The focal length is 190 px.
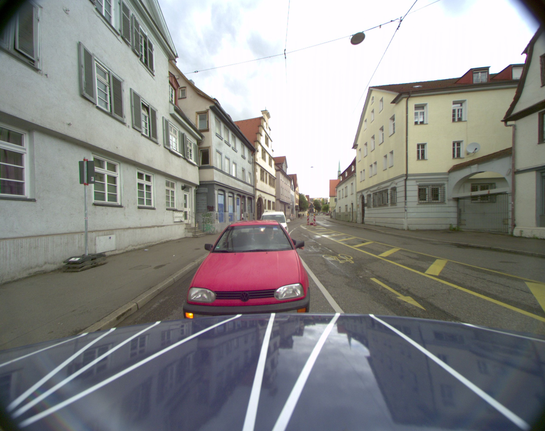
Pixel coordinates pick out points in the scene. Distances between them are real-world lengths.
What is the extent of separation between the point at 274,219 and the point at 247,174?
1057 cm

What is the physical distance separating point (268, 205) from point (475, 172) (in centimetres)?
2201

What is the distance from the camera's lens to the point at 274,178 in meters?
33.2

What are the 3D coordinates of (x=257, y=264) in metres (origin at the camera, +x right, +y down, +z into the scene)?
(-0.25, 0.73, 2.98)

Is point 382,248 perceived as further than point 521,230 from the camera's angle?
No

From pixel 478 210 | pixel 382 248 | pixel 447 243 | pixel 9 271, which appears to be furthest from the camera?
pixel 478 210

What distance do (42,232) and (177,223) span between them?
629cm

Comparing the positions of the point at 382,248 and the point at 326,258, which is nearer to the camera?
the point at 326,258

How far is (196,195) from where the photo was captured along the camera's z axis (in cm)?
1449

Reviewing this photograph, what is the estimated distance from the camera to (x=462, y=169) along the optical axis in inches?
545

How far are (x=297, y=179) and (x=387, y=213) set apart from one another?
44255 millimetres

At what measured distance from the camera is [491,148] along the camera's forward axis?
14.5 m

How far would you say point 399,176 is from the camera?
1611cm

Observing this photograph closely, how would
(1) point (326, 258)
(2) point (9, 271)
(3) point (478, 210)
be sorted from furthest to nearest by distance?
(3) point (478, 210) > (1) point (326, 258) > (2) point (9, 271)

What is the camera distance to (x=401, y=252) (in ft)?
26.2

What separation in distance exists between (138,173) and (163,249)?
3.46 m

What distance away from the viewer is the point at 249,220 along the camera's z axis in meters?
23.0

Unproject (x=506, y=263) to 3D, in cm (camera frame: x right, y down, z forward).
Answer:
(752, 149, 618)

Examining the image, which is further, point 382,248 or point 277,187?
point 277,187

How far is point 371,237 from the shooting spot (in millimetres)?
12775

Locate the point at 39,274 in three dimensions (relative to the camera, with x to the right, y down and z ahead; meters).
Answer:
(-5.66, 1.36, 4.63)

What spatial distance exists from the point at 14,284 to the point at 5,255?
679mm

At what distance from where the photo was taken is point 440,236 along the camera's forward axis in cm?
1261
